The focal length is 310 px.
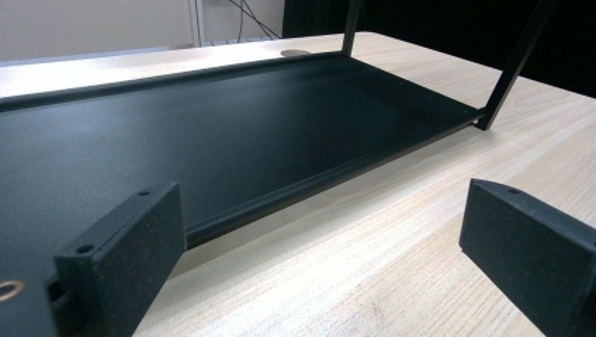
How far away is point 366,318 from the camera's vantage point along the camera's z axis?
0.460 ft
